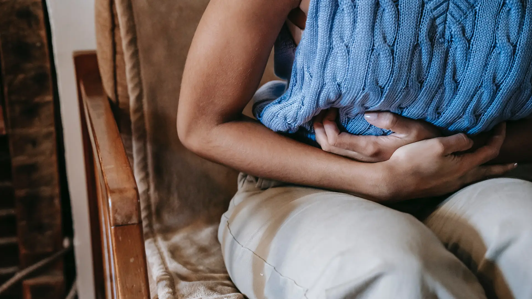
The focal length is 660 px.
The camera sees the wooden armrest at (110,153) at a depth of 808mm.
